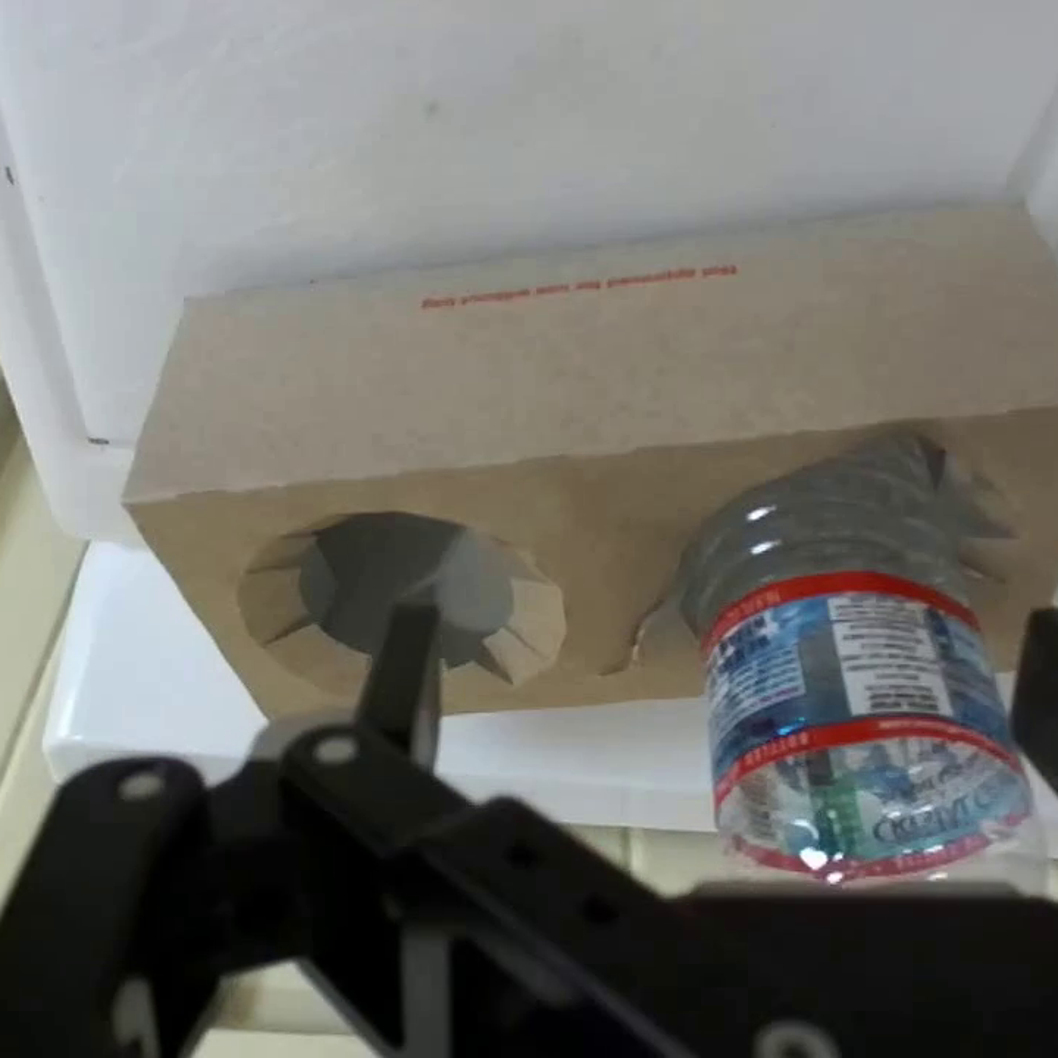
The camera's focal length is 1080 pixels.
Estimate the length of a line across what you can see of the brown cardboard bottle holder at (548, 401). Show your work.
True size ≈ 12.4 cm
Edge pixels: (603, 248), (649, 699)
Size in the image = √((649 − 603)² + (699 − 248)²) = 453 px
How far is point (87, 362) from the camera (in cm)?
31.9
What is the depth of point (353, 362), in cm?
26.1
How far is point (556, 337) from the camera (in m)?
0.259
